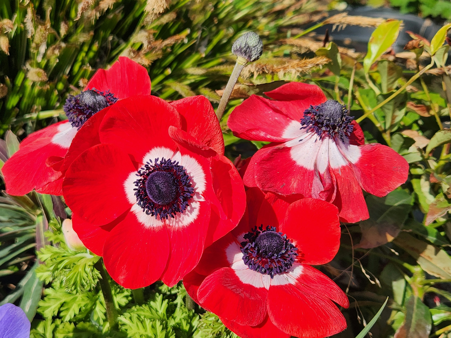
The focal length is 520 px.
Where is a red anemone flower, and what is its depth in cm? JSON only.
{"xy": [153, 189], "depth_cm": 21.8}
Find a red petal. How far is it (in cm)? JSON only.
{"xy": [226, 197], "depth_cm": 19.8}
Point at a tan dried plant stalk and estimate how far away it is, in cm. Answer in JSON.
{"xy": [285, 67], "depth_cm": 29.5}
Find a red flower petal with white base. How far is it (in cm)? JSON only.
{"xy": [98, 184], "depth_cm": 21.3}
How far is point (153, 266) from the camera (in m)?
0.207
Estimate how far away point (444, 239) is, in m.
0.309
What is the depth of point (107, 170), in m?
0.215
